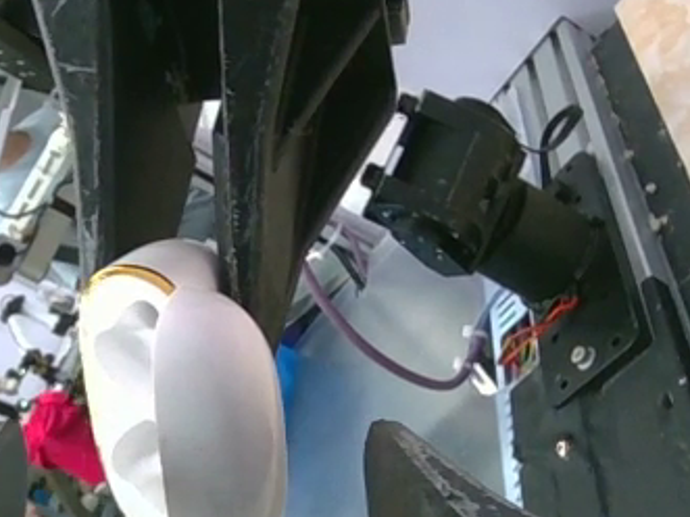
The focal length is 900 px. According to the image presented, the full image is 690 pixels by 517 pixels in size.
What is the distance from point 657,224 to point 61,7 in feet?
1.498

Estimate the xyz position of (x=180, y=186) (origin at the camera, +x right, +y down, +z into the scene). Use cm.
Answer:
(-3.7, -1.6, 19.7)

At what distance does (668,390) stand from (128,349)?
371 mm

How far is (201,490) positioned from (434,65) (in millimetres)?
749

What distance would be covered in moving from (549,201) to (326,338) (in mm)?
421

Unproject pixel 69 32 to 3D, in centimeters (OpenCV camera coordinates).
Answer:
(-5.1, -4.2, 16.4)

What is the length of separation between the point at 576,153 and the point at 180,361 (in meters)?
0.571

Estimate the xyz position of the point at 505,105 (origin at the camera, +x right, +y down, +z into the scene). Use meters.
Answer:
(0.138, -0.135, 0.839)

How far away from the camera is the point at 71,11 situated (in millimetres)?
164

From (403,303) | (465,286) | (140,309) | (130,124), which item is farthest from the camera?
(403,303)

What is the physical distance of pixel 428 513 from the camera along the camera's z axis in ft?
0.361

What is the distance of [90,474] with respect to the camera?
9.806 ft

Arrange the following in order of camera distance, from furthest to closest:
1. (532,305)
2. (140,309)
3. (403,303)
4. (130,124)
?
(403,303) > (532,305) > (130,124) > (140,309)

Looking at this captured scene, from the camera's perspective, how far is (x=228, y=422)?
13.4cm

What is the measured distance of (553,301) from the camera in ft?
1.869

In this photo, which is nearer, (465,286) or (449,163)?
(449,163)

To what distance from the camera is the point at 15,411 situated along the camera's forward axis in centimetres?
306.7

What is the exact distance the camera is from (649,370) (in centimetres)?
48.3

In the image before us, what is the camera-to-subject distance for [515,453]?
53.9 cm

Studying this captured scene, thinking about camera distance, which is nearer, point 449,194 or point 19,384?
point 449,194

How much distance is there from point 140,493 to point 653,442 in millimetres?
353

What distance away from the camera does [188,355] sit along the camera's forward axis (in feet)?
0.432

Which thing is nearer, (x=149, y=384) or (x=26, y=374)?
(x=149, y=384)
